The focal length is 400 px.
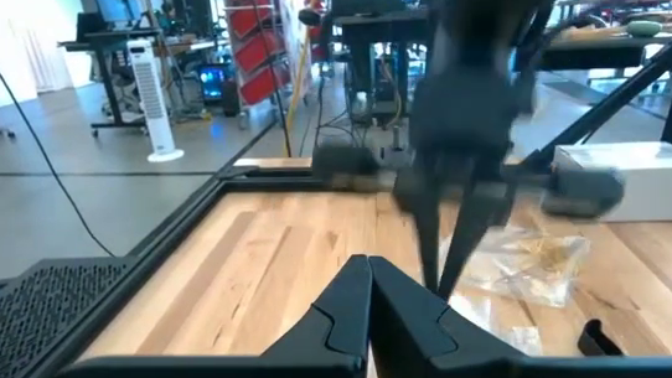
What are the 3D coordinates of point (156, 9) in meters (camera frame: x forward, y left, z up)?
(4.105, 1.811, 1.815)

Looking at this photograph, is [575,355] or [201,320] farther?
[201,320]

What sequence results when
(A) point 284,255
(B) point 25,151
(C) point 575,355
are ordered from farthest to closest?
(B) point 25,151, (A) point 284,255, (C) point 575,355

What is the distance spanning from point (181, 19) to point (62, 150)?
5.827 feet

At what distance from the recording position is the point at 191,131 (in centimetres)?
420.6

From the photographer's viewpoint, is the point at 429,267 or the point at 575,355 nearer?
the point at 429,267

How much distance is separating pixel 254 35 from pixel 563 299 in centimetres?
372.0

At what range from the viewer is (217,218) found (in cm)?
63.7

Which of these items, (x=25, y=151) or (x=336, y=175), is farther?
(x=25, y=151)

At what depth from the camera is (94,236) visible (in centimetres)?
217.5

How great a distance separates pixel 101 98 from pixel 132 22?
69.37 inches

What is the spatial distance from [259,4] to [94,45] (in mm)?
1582

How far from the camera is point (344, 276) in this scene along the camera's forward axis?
0.088 meters

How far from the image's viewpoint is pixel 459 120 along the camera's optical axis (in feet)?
0.723

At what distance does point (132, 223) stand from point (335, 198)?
6.636 ft

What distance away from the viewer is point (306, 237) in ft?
1.846

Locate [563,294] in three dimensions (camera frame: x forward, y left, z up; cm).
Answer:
(40.3, -23.2, -10.8)

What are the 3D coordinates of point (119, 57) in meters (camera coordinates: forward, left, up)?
(3.960, 2.121, 1.286)

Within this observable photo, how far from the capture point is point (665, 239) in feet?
1.628

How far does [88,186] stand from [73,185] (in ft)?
0.490

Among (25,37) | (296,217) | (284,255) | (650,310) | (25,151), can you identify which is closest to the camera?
(650,310)

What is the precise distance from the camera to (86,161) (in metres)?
3.465

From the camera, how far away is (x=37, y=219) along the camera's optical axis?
243.7 centimetres
